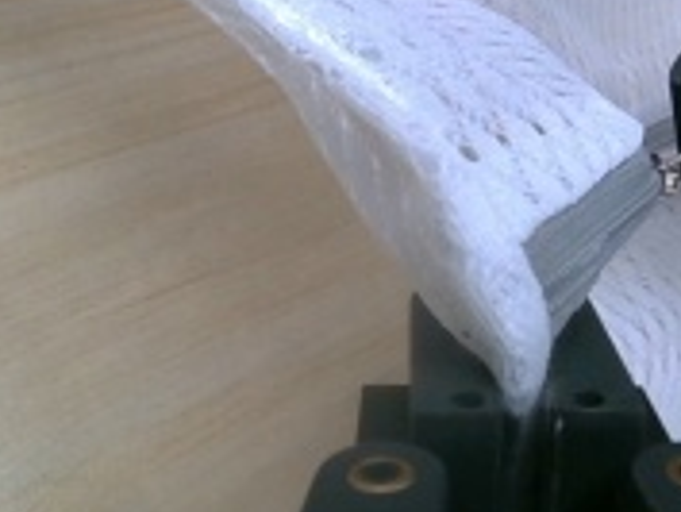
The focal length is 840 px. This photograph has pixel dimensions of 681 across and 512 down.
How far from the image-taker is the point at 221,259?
0.480 feet

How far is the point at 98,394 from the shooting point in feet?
0.415

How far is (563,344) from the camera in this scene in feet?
0.299

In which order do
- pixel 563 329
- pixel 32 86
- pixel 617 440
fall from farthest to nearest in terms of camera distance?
pixel 32 86, pixel 563 329, pixel 617 440

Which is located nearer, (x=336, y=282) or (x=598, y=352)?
(x=598, y=352)

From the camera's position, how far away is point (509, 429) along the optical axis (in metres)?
0.082

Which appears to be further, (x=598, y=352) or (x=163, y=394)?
(x=163, y=394)

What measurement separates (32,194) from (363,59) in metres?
0.064

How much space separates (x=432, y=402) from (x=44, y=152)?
0.279ft

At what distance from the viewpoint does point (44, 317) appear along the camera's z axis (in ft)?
0.415

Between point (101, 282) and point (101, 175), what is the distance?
0.019m

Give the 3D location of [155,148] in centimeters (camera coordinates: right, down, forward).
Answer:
(-3.1, -1.8, 14.8)

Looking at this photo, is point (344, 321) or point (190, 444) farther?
point (344, 321)

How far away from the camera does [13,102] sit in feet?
0.451

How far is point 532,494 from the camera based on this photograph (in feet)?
0.268

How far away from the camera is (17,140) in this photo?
135 millimetres

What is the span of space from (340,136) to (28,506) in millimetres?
66

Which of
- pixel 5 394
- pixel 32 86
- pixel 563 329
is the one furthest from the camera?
pixel 32 86

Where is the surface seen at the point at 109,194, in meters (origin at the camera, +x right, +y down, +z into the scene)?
(-0.037, -0.010, 0.140)

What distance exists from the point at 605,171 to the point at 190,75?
84 millimetres

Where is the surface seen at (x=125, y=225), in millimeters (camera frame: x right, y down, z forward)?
(-35, -5, 139)

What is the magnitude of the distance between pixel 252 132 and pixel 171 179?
0.021m

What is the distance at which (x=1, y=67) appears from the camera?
0.139 meters
